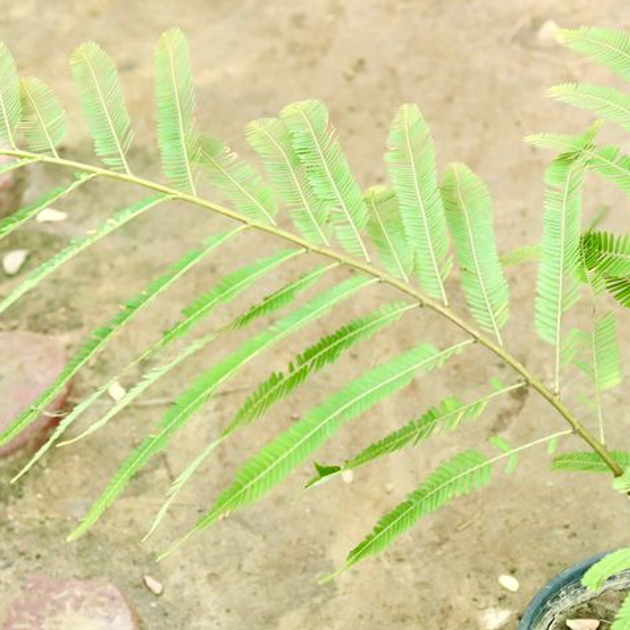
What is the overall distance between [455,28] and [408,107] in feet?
8.37

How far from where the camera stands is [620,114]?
7.10 ft

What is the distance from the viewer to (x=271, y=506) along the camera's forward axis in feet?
11.4

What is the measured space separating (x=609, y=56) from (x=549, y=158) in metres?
2.01

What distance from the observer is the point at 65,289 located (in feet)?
13.1

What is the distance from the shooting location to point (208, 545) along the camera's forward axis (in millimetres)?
3382

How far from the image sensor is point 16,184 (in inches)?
168

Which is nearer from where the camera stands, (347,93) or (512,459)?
(512,459)

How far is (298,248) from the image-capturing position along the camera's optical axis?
2154mm

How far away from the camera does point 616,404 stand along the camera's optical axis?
141 inches

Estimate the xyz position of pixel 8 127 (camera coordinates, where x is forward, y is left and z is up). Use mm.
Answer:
(2160, 431, 263)

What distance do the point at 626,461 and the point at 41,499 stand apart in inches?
64.1

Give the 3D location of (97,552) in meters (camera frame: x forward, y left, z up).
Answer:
(3.37, 0.49, -0.54)

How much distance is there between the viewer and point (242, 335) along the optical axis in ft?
12.7

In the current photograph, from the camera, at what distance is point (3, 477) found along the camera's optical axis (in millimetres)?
3519

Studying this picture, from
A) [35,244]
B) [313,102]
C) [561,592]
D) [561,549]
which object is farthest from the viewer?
[35,244]

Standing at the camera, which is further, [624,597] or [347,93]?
[347,93]

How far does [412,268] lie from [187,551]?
1397mm

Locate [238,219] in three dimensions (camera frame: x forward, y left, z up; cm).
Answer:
(212, 11, 13)

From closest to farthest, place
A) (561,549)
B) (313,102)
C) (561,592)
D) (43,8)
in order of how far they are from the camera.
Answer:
(313,102) < (561,592) < (561,549) < (43,8)

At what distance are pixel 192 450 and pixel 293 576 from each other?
44cm

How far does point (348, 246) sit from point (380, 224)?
0.19 ft

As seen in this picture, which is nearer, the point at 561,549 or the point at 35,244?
the point at 561,549
